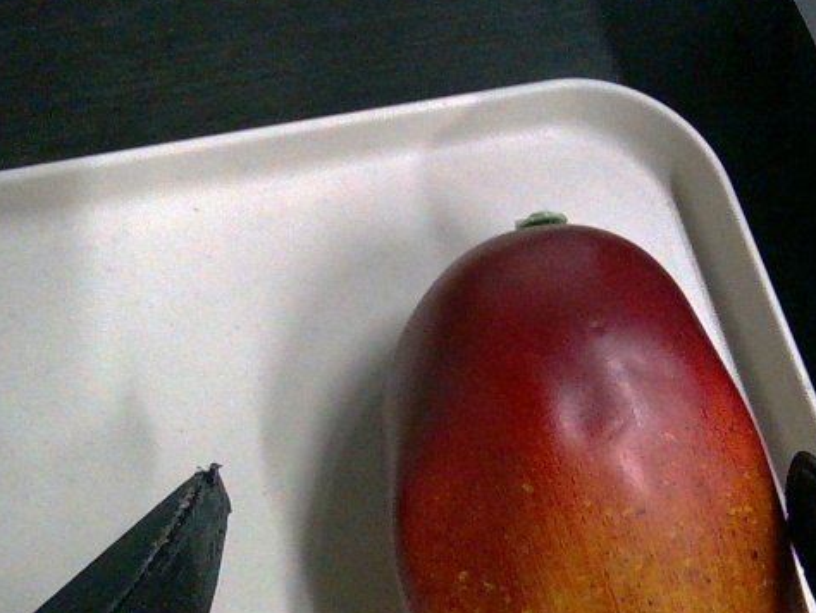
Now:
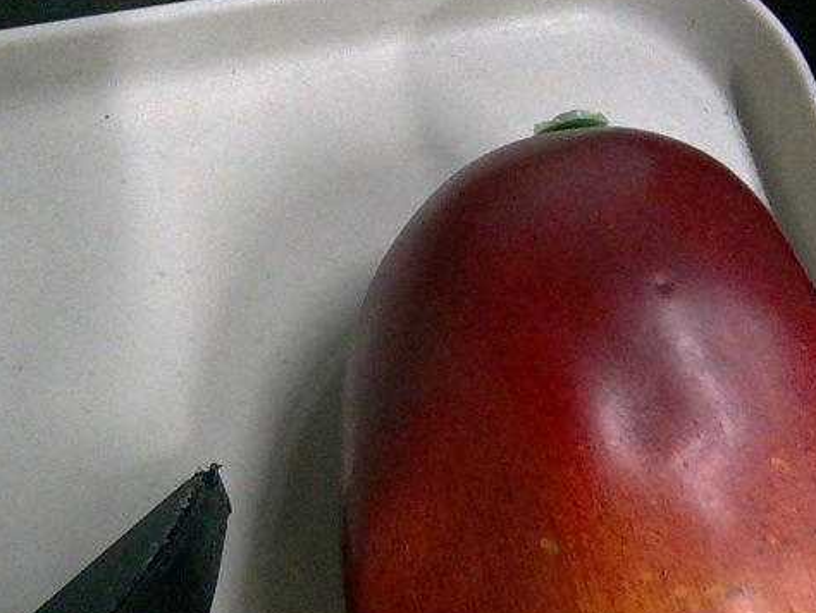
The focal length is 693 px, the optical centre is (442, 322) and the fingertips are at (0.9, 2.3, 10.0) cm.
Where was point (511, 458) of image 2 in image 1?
[502, 435]
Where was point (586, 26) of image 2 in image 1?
[559, 141]
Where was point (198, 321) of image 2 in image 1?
[266, 362]
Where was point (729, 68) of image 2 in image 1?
[669, 172]
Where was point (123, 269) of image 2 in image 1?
[207, 324]
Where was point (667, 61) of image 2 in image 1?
[622, 166]
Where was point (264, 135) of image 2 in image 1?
[314, 224]
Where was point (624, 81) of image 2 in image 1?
[589, 181]
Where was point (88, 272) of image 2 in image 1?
[181, 327]
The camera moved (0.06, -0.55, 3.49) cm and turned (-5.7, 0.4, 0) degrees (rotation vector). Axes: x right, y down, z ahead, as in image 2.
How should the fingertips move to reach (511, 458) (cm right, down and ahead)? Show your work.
Match in image 1: (502, 435)
Lens distortion: small
Without the rotation = (502, 435) rotated by (5.7, -0.4, 0) degrees = (496, 365)
Disparity in y = 365 - 458 = -93 px
Pixels from centre = 365 - 322 = 43 px
Depth = (focal length · move down - pixels from centre · move ahead) / disparity = (693 · (-0.55) - 43 · 3.49) / (-93) = (-381.15 - 150.07) / (-93) = -531.22 / (-93) = 5.7 cm
Right of the camera = (x - centre x) · depth / focal length = (511 - 442) · 5.7 / 693 = 0.6 cm
Down from the camera = (y - centre y) · depth / focal length = (458 - 322) · 5.7 / 693 = 1.1 cm
Offset = (right, down, depth) - fingertips = (0.6, 1.1, 5.7) - (0.9, 2.3, 10.0) = (-0.3, -1.2, -4.3) cm
Between the fingers? no
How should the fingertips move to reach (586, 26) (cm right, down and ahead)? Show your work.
Match in image 1: (559, 141)
Lens distortion: small
Without the rotation = (559, 141) rotated by (5.7, -0.4, 0) degrees = (558, 65)
Disparity in y = 65 - 26 = 39 px
Pixels from centre = 65 - 322 = -257 px
Depth = (focal length · move down - pixels from centre · move ahead) / disparity = (693 · (-0.55) - (-257) · 3.49) / 39 = (-381.15 - (-896.93)) / 39 = 515.78 / 39 = 13.2 cm
Right of the camera = (x - centre x) · depth / focal length = (586 - 442) · 13.2 / 693 = 2.7 cm
Down from the camera = (y - centre y) · depth / focal length = (26 - 322) · 13.2 / 693 = -5.6 cm
Offset = (right, down, depth) - fingertips = (2.7, -5.6, 13.2) - (0.9, 2.3, 10.0) = (1.8, -7.9, 3.2) cm
Between the fingers? no
